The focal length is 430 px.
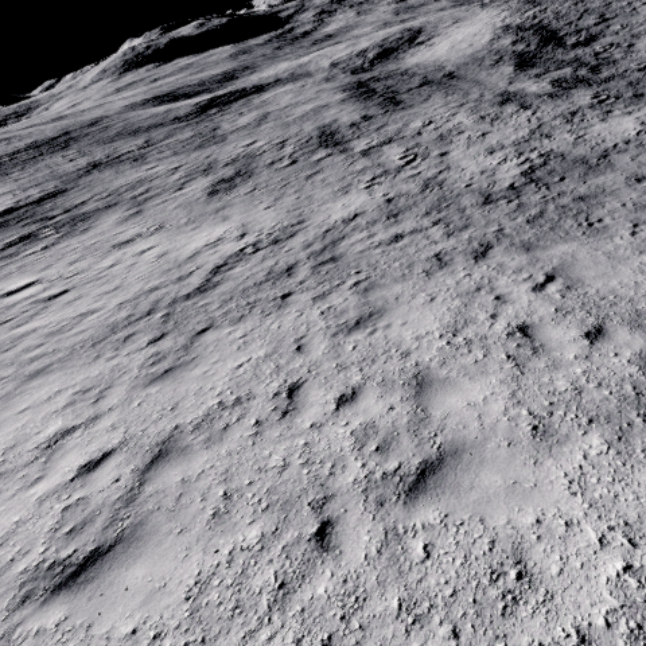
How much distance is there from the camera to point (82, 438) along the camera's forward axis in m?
7.59

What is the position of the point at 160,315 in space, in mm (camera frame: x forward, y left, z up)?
(11818, 4431, 235)

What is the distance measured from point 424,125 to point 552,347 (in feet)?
72.1

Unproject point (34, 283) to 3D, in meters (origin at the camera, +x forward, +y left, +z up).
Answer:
(17.50, 11.71, 1.66)

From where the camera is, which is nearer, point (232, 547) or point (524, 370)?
point (232, 547)

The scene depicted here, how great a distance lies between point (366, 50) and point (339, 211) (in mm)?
53281

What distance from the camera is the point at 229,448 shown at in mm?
6456

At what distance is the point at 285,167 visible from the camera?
24277 mm

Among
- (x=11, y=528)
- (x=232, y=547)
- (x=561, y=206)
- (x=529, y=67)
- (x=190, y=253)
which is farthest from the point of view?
(x=529, y=67)

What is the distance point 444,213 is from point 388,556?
1176 centimetres

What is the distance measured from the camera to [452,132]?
22.7 meters

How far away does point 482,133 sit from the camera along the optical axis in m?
21.3

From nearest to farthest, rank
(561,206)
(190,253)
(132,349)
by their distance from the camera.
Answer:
1. (132,349)
2. (561,206)
3. (190,253)

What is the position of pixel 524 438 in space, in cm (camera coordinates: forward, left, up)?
(541, -249, -141)

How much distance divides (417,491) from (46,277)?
1821cm

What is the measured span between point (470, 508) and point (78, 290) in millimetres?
15293

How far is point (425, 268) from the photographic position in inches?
422

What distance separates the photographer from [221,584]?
462cm

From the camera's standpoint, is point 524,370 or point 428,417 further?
point 524,370

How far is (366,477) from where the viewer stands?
543cm

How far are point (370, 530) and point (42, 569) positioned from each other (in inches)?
156

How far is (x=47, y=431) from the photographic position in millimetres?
8058

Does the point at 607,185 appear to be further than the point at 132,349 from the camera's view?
Yes
